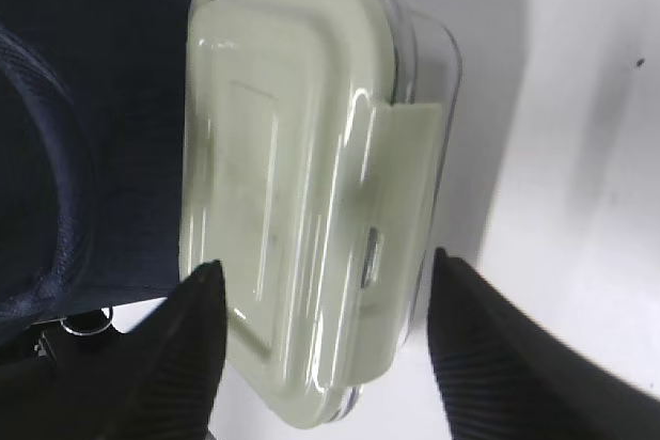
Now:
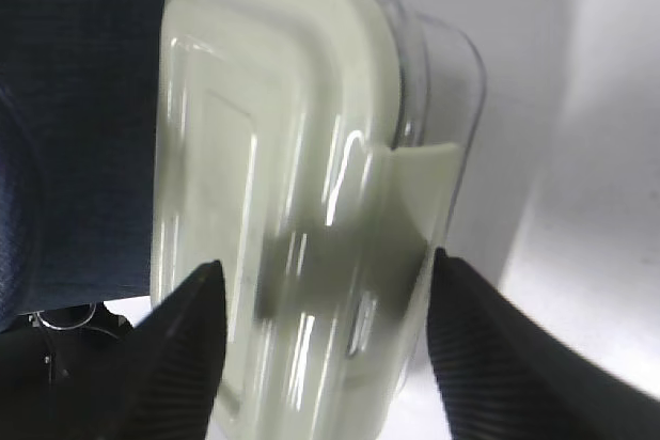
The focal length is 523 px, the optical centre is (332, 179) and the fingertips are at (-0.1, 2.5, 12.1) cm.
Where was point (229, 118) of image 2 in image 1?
[252, 101]
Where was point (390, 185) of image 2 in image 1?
[390, 134]
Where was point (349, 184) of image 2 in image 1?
[358, 137]
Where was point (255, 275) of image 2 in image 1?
[281, 231]
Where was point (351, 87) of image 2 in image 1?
[356, 59]
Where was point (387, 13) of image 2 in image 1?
[382, 1]
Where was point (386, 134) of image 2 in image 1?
[385, 93]
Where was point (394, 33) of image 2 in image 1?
[388, 16]
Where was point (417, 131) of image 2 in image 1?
[409, 92]
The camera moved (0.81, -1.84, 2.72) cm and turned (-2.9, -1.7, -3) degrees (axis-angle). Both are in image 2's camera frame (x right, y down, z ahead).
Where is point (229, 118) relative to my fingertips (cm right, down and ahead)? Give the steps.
In image 1: (252, 101)
Lens distortion: small
Without the rotation = (252, 101) rotated by (2.9, 1.7, 3) degrees = (272, 70)
Parallax in y = 70 - 118 = -48 px
Pixels from centre = 70 - 179 = -109 px
Depth = (focal length · move down - pixels from centre · move ahead) / parallax = (523 · (-1.84) - (-109) · 2.72) / (-48) = (-962.32 - (-296.48)) / (-48) = -665.84 / (-48) = 13.9 cm
Right of the camera = (x - centre x) · depth / focal length = (229 - 332) · 13.9 / 523 = -2.7 cm
Down from the camera = (y - centre y) · depth / focal length = (118 - 179) · 13.9 / 523 = -1.6 cm
From the fingertips = (right, down, depth) - fingertips = (-2.7, -1.6, 13.9) - (-0.1, 2.5, 12.1) = (-2.6, -4.1, 1.8) cm
Between the fingers? no
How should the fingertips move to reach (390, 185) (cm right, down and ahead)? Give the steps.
In image 1: (390, 134)
Lens distortion: small
Without the rotation = (390, 134) rotated by (2.9, 1.7, 3) degrees = (409, 111)
Parallax in y = 111 - 185 = -74 px
Pixels from centre = 111 - 179 = -68 px
Depth = (focal length · move down - pixels from centre · move ahead) / parallax = (523 · (-1.84) - (-68) · 2.72) / (-74) = (-962.32 - (-184.96)) / (-74) = -777.36 / (-74) = 10.5 cm
Right of the camera = (x - centre x) · depth / focal length = (390 - 332) · 10.5 / 523 = 1.2 cm
Down from the camera = (y - centre y) · depth / focal length = (185 - 179) · 10.5 / 523 = 0.1 cm
From the fingertips = (right, down, depth) - fingertips = (1.2, 0.1, 10.5) - (-0.1, 2.5, 12.1) = (1.3, -2.4, -1.6) cm
Between the fingers? no
